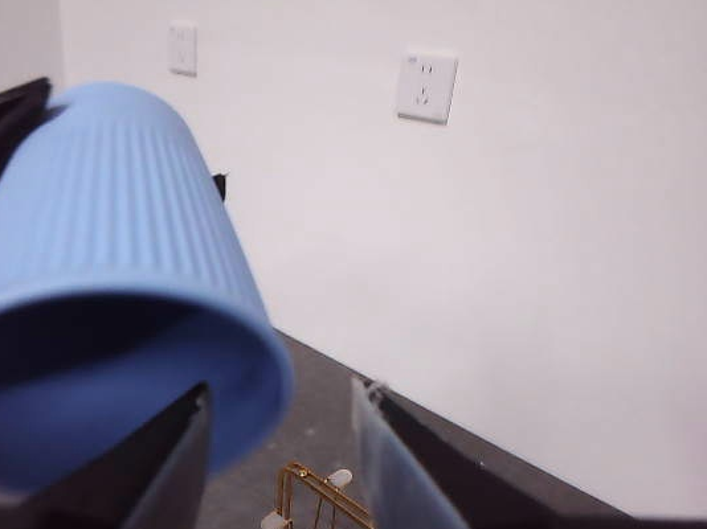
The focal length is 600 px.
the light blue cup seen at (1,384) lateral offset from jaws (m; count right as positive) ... -0.07
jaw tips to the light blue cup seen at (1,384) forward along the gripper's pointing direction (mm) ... 24
